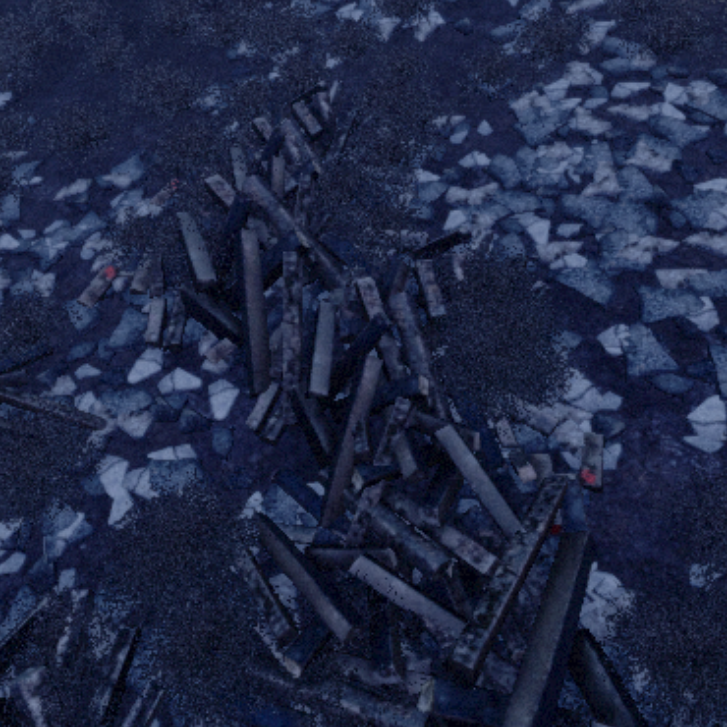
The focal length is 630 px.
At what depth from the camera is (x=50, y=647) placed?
5085 mm

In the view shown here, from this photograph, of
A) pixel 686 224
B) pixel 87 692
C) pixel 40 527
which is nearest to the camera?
pixel 87 692

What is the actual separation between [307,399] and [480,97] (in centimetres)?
536

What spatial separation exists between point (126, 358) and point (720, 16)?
9.32m

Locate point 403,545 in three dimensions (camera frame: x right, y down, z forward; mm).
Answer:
(317, 1495, 5134)

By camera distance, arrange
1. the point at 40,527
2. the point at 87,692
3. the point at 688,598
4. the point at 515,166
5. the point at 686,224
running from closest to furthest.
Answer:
the point at 688,598, the point at 87,692, the point at 40,527, the point at 686,224, the point at 515,166

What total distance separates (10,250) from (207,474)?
15.4 ft

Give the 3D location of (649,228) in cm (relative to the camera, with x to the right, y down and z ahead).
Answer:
(310, -146, 714)

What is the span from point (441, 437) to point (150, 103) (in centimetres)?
695

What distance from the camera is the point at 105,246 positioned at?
8.00m

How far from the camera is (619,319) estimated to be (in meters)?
6.62

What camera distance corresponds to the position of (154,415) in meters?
6.48

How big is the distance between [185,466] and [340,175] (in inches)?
156

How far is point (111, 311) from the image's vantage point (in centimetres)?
748

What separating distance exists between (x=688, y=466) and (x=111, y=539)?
17.2ft

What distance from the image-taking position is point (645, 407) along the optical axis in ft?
19.8

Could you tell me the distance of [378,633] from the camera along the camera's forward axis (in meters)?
4.72

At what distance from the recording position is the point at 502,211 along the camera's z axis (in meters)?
7.54

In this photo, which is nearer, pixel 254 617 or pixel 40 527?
pixel 254 617

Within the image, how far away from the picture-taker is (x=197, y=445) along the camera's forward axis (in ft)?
20.7

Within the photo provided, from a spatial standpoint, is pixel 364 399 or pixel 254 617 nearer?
pixel 254 617

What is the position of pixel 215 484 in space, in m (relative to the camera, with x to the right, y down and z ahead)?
(-1.38, 1.12, 5.69)
